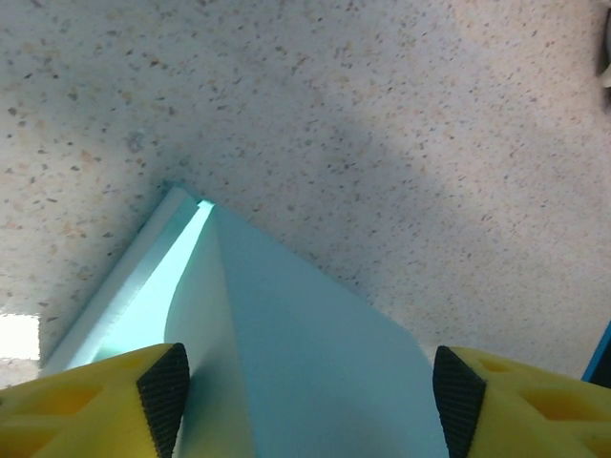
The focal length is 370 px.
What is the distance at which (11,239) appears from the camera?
14.0 centimetres

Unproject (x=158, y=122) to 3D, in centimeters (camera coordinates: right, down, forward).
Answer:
(-6.1, -4.4, 15.4)

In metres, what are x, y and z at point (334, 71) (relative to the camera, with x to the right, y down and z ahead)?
(0.015, -0.080, 0.189)

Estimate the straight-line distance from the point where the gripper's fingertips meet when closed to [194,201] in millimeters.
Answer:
104

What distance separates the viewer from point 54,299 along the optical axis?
153mm

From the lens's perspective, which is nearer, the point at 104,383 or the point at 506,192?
the point at 104,383

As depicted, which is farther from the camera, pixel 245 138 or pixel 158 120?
pixel 245 138

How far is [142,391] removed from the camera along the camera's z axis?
7.0cm

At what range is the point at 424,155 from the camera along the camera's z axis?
0.784 feet

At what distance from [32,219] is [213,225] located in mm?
68

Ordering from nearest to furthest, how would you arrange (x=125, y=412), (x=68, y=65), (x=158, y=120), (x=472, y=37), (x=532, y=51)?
(x=125, y=412) → (x=68, y=65) → (x=158, y=120) → (x=472, y=37) → (x=532, y=51)

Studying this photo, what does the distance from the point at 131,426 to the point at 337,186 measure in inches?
6.46

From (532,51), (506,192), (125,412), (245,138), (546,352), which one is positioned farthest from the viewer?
(546,352)

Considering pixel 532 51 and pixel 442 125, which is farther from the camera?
pixel 532 51

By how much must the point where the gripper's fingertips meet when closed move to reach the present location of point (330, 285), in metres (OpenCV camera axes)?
(0.013, -0.001, 0.120)

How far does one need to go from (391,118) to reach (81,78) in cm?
15.6

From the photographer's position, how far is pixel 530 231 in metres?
0.335

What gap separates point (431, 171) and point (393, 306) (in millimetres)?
99

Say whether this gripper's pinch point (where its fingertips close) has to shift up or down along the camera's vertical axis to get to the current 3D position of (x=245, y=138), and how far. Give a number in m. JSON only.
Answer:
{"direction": "up", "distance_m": 0.077}

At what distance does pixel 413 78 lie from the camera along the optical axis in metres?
0.216

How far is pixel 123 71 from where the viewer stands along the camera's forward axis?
14.3 cm

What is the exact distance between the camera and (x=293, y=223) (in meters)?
0.203

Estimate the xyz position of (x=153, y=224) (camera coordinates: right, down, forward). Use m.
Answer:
(-0.068, -0.002, 0.164)

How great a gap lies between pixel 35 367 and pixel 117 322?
0.036 m

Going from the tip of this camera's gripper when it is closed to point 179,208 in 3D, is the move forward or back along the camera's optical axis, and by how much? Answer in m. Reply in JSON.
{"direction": "forward", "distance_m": 0.074}

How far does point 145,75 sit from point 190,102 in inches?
0.78

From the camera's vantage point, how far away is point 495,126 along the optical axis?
26.7 cm
